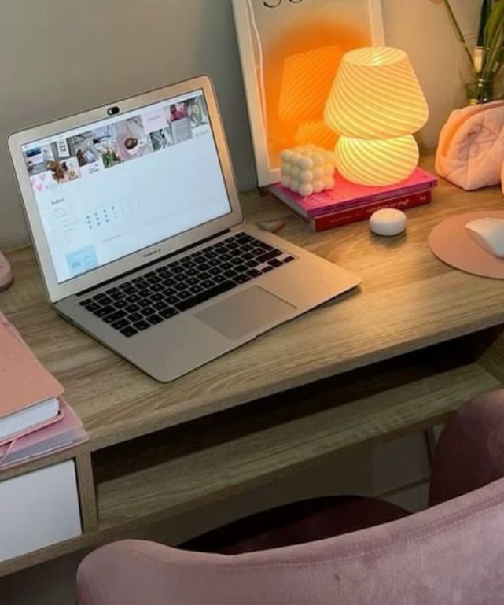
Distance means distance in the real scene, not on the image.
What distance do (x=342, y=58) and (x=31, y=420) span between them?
0.80m

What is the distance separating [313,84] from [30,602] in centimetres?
100

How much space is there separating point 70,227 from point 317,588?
26.8 inches

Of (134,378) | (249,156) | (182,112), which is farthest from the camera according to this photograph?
(249,156)

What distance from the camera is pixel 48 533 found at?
111 centimetres

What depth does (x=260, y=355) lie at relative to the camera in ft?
3.89

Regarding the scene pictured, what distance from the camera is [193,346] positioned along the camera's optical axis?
119 cm

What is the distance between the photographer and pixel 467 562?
2.57 feet

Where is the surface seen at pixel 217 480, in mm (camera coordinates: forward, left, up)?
(1209, 42, -216)

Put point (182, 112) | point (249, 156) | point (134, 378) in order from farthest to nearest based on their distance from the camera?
1. point (249, 156)
2. point (182, 112)
3. point (134, 378)

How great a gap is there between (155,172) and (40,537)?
1.72 feet

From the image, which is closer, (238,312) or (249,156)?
(238,312)

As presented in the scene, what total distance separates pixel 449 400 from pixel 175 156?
0.50 m

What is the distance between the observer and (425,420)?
1.30 meters

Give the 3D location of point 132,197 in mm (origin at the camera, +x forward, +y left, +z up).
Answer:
(1346, 164, 144)

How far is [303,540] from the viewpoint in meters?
1.34

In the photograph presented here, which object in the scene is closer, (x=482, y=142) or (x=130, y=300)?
(x=130, y=300)

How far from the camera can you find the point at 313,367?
3.80 feet

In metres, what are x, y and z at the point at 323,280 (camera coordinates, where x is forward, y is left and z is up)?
(1.31, -0.09, 0.03)

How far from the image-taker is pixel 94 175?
51.4 inches

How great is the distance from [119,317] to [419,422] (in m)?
0.41

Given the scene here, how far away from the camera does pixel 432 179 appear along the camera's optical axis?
5.02 feet
